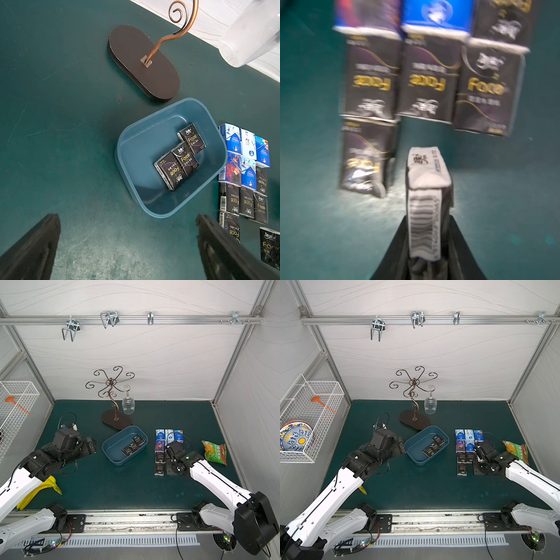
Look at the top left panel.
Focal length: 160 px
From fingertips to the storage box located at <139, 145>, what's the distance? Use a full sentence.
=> The gap from the gripper tips to the storage box located at <139, 145> is around 10.1 in.
